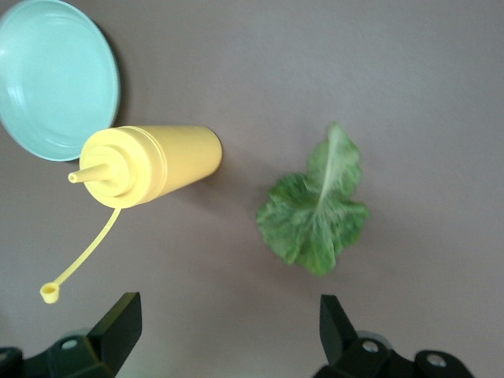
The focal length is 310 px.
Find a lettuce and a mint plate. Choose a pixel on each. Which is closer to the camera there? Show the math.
Lettuce: at (319, 208), depth ≈ 34.2 cm
Mint plate: at (55, 79), depth ≈ 40.8 cm
Comparison: 34.2 < 40.8
Answer: lettuce
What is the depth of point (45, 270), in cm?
49.1
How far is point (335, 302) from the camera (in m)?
0.138
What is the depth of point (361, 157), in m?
0.338
